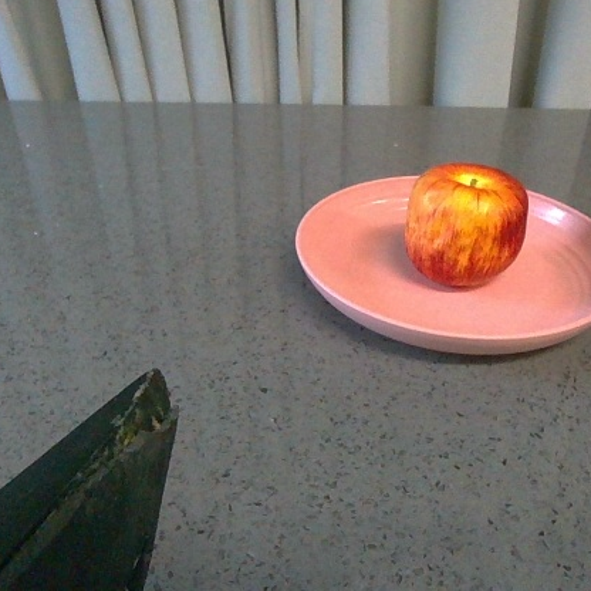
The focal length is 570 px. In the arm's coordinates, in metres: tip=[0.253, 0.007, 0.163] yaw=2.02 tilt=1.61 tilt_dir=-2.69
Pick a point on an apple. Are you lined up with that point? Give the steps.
Apple: pixel (468, 208)
Going straight down, the gripper lands: below the image
Gap right in the image: about 0.056 m
Gap up in the image: about 0.195 m
Image right, in the arm's axes = (cos(yaw), sin(yaw)) = (cos(2.02), sin(2.02)) = (-0.434, 0.901)
Image up, in the arm's axes = (-sin(yaw), cos(yaw)) = (-0.901, -0.434)
Move = gap right * image right + gap up * image up = 0.056 * (-0.434, 0.901) + 0.195 * (-0.901, -0.434) = (-0.200, -0.034) m
New position = tip + move = (0.253, 0.007) + (-0.200, -0.034) = (0.053, -0.027) m
Distance to move = sqrt((-0.200)^2 + (-0.034)^2) = 0.203 m
Lined up (within 0.02 m)? 0.203 >= 0.02, so no
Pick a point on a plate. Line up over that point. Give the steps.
Plate: pixel (568, 274)
Going straight down, the gripper lands: below the image
Gap right in the image: about 0.130 m
Gap up in the image: about 0.219 m
Image right, in the arm's axes = (cos(yaw), sin(yaw)) = (cos(2.02), sin(2.02)) = (-0.434, 0.901)
Image up, in the arm's axes = (-sin(yaw), cos(yaw)) = (-0.901, -0.434)
Move = gap right * image right + gap up * image up = 0.130 * (-0.434, 0.901) + 0.219 * (-0.901, -0.434) = (-0.254, 0.022) m
New position = tip + move = (0.253, 0.007) + (-0.254, 0.022) = (-0.001, 0.029) m
Distance to move = sqrt((-0.254)^2 + 0.022^2) = 0.255 m
Lined up before the move (within 0.02 m)? 0.255 >= 0.02, so no
